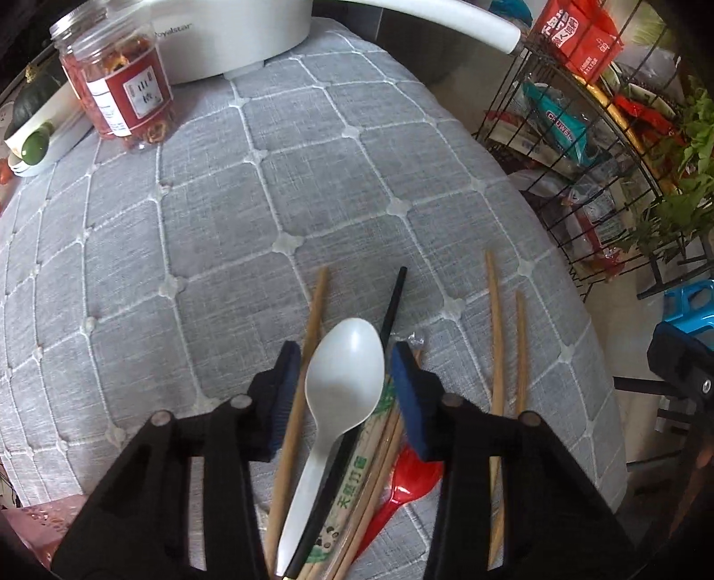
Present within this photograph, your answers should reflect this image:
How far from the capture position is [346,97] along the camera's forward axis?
0.191m

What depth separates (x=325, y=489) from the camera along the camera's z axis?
105mm

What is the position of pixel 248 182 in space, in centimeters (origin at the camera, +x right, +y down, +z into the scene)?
(-6.0, -6.1, 15.6)

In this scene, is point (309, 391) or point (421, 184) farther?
point (421, 184)

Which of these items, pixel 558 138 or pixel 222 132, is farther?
pixel 558 138

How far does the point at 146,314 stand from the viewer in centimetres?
12.3

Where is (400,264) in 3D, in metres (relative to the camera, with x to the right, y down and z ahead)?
(0.031, -0.009, 0.151)

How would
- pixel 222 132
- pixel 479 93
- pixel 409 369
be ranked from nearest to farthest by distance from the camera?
1. pixel 409 369
2. pixel 222 132
3. pixel 479 93

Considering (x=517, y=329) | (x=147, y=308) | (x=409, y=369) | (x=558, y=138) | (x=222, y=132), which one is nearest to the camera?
(x=409, y=369)

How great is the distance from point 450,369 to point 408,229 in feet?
0.273

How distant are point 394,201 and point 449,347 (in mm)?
92

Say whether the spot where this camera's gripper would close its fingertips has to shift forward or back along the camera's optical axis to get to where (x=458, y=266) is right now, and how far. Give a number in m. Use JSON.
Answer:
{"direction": "forward", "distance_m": 0.024}

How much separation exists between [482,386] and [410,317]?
5.9cm

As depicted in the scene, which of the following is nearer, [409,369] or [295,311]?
[409,369]

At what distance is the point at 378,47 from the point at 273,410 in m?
0.357

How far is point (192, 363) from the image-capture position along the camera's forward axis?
4.73 inches

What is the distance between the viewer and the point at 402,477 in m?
0.108

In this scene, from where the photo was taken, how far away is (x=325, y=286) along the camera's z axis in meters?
0.142

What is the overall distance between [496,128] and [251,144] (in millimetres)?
307

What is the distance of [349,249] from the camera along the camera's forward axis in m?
0.150

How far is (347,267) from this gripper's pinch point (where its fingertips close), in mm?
45

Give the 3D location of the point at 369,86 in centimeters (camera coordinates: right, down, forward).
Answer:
(2.2, -17.4, 20.0)

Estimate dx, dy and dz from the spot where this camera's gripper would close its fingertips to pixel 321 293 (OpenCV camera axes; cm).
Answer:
(-1.2, -2.8, 1.0)

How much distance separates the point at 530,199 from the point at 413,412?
13.77 inches

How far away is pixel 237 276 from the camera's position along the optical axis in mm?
138

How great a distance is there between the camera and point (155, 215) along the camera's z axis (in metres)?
0.142

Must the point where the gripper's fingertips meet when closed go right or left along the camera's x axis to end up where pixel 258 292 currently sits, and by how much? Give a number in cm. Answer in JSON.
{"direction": "left", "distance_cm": 4.4}
